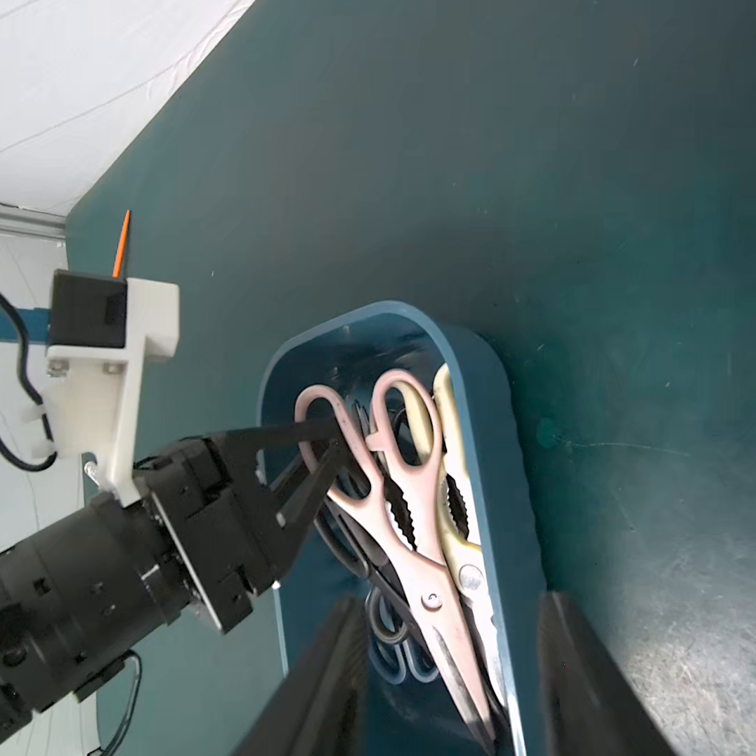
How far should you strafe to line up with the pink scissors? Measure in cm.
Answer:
0.6 centimetres to the left
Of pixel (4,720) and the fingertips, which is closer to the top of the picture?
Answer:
the fingertips
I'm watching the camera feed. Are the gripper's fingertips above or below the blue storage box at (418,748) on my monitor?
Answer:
above
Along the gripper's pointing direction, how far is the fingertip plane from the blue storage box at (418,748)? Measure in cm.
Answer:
9.2 centimetres
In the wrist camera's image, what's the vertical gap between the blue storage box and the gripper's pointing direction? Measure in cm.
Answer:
22.7 centimetres down
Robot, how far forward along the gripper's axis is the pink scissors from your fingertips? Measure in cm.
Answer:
12.1 centimetres
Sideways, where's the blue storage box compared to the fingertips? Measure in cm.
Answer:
0.9 centimetres to the left
